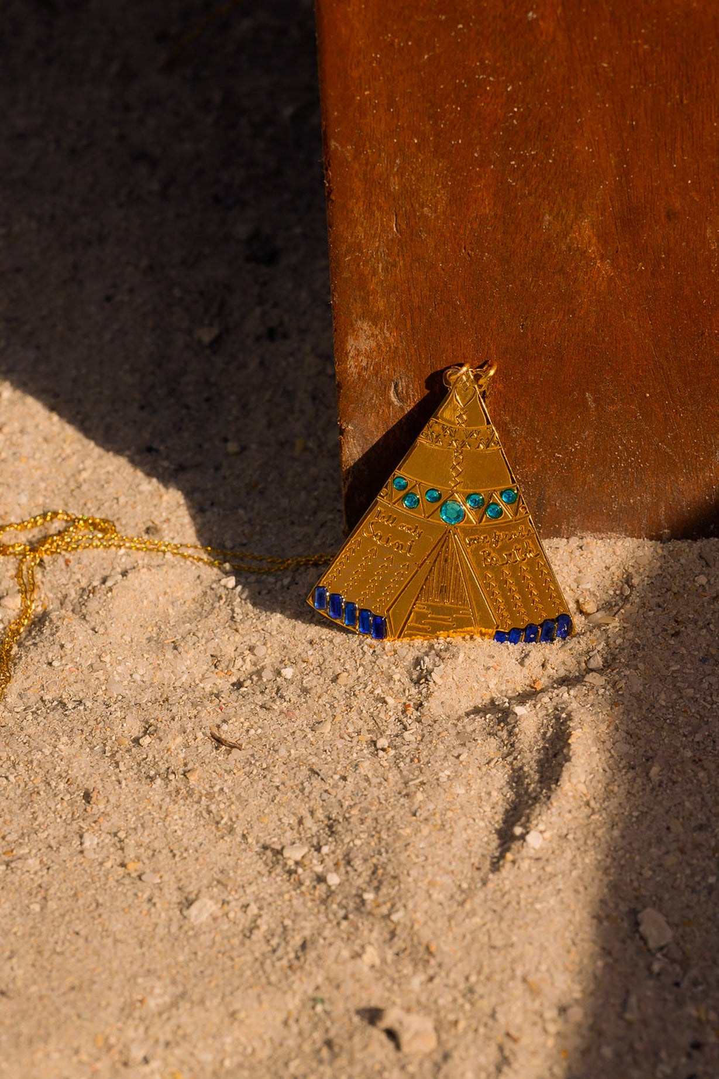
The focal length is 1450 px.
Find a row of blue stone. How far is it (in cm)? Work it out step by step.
Pixel: (538, 632)
Edges: (495, 640), (570, 626)
Size in pixels = sqrt((570 - 495)^2 + (640 - 626)^2) = 76 px
True size ≈ 1.4 cm
Depth = focal length * true size / size in pixels = 1450 * 1.4 / 76 = 26.7 cm
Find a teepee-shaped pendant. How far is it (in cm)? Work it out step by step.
Pixel: (449, 541)
Edges: (427, 636), (483, 368)
Size in pixels = sqrt((483 - 427)^2 + (636 - 368)^2) = 274 px
True size ≈ 5.0 cm
Depth = focal length * true size / size in pixels = 1450 * 5.0 / 274 = 26.5 cm
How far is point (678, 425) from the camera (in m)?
0.270
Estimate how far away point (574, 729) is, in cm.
25.2
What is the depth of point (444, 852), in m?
0.237
